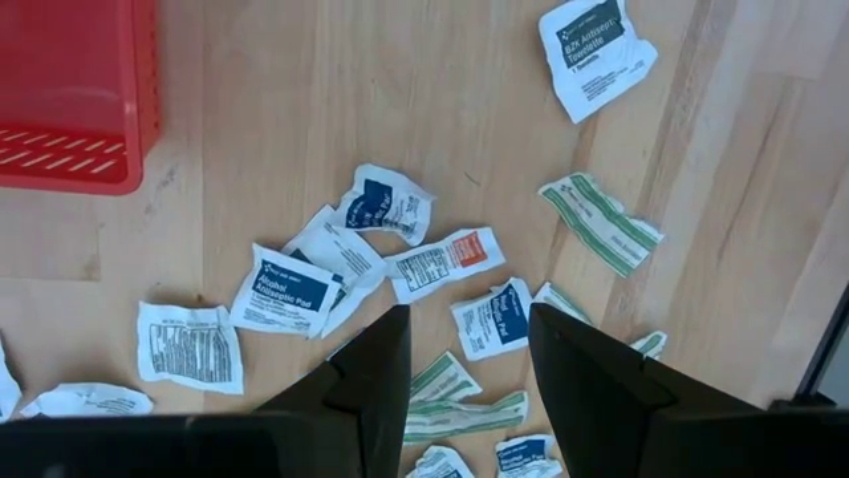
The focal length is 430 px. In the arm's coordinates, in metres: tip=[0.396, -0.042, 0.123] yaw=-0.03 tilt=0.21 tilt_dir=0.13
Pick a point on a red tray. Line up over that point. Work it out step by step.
Red tray: at (77, 44)
Going straight down, the gripper lands at: (399, 209)
Gap right in the image ≈ -0.131 m
Gap up in the image ≈ 0.076 m
Image right, in the arm's axes = (cos(yaw), sin(yaw)) = (cos(-0.03), sin(-0.03)) = (1.000, -0.030)
Image up, in the arm's axes = (-sin(yaw), cos(yaw)) = (0.030, 1.000)
Move = gap right × image right + gap up × image up = -0.131 × (1.000, -0.030) + 0.076 × (0.030, 1.000) = (-0.129, 0.080) m
New position = tip + move = (0.396, -0.042) + (-0.129, 0.080) = (0.267, 0.038) m
Length of the move = √((-0.129)² + 0.080²) = 0.152 m
Lined up to begin with (within 0.02 m)? 0.152 ≥ 0.02, so no
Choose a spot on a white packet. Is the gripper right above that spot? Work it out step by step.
White packet: at (600, 57)
Going straight down, the gripper lands at: (399, 209)
Gap right in the image ≈ 0.102 m
Gap up in the image ≈ 0.074 m
Image right, in the arm's axes = (cos(yaw), sin(yaw)) = (cos(-0.03), sin(-0.03)) = (1.000, -0.030)
Image up, in the arm's axes = (-sin(yaw), cos(yaw)) = (0.030, 1.000)
Move = gap right × image right + gap up × image up = 0.102 × (1.000, -0.030) + 0.074 × (0.030, 1.000) = (0.104, 0.071) m
New position = tip + move = (0.396, -0.042) + (0.104, 0.071) = (0.500, 0.029) m
Length of the move = √(0.104² + 0.071²) = 0.126 m
Lined up (within 0.02 m)? 0.126 ≥ 0.02, so no
